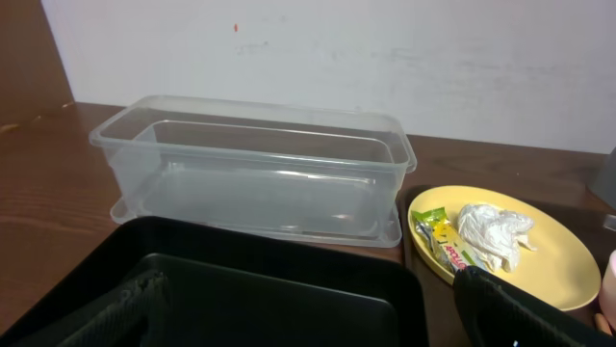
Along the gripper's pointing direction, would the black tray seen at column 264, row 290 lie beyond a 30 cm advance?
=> No.
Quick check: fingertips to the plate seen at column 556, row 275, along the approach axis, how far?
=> 17.1 cm.
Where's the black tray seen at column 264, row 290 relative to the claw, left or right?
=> Left.
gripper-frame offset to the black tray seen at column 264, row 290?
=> Left: 4.1 cm, down: 14.9 cm, forward: 13.9 cm.
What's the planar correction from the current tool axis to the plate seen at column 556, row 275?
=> Right: 25.5 cm, down: 16.1 cm.
